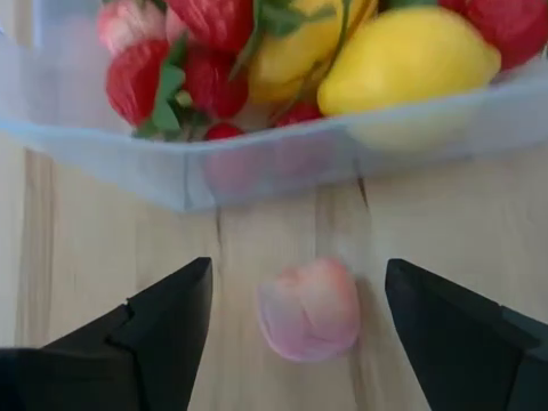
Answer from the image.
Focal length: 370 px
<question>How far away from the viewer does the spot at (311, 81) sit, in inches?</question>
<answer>~4.9 in</answer>
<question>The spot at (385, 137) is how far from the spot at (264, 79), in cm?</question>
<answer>~4.3 cm</answer>
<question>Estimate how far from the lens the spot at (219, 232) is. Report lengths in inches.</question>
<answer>~5.4 in</answer>
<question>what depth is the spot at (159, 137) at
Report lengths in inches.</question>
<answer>~4.8 in</answer>
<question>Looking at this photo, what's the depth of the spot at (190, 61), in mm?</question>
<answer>~115 mm</answer>
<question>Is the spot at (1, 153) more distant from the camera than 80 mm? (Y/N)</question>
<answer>Y</answer>
